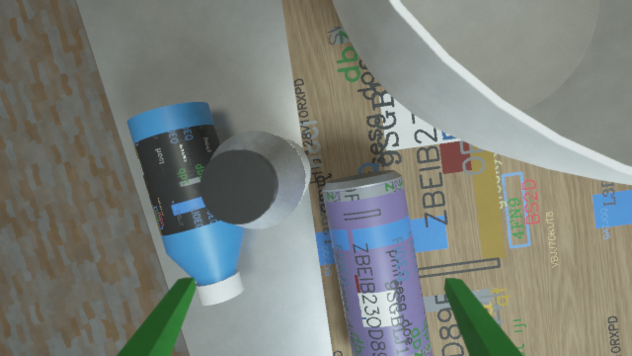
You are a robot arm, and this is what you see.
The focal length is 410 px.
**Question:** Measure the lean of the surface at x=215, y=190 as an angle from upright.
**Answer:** about 90°

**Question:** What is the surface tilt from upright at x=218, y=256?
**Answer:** about 49°

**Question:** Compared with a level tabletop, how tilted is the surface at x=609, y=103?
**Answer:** about 77°

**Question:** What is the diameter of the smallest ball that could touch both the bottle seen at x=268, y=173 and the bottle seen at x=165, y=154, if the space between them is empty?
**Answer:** about 0.2 inches

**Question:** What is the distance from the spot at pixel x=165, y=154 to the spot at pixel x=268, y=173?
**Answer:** about 4.4 inches

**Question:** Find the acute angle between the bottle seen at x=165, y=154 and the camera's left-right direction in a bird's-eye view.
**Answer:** about 75°

